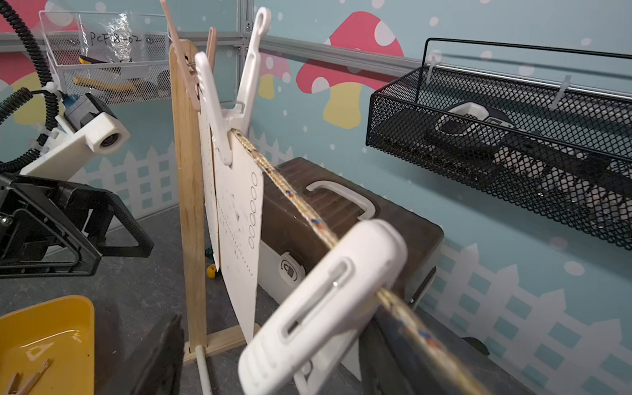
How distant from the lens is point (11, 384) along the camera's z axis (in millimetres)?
385

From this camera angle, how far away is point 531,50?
0.47m

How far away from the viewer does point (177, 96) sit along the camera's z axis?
25.9 cm

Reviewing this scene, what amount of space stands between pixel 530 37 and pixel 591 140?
0.16 meters

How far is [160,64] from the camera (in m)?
0.53

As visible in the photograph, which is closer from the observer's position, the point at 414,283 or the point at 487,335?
the point at 414,283

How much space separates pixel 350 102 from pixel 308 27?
0.671ft

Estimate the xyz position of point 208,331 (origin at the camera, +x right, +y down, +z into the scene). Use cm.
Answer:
(-19.7, 22.4, 53.2)

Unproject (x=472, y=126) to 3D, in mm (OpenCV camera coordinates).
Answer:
(181, -81, 380)

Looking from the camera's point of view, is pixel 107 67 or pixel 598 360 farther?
pixel 598 360

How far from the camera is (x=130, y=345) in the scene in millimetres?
481

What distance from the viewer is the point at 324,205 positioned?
1.703ft

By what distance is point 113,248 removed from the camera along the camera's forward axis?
290 mm

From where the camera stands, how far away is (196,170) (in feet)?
1.01

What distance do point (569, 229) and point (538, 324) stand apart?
16.8 centimetres

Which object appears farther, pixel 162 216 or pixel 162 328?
pixel 162 216

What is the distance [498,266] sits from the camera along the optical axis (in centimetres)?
59.3

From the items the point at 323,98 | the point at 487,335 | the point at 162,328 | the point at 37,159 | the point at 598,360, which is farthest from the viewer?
the point at 323,98

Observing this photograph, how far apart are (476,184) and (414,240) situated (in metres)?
0.12

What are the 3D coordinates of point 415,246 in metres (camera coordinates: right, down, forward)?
(0.138, 0.064, 0.467)

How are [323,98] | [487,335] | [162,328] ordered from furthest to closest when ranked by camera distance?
[323,98] → [487,335] → [162,328]

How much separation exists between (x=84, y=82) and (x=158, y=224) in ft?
1.24

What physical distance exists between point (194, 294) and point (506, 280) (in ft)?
1.74
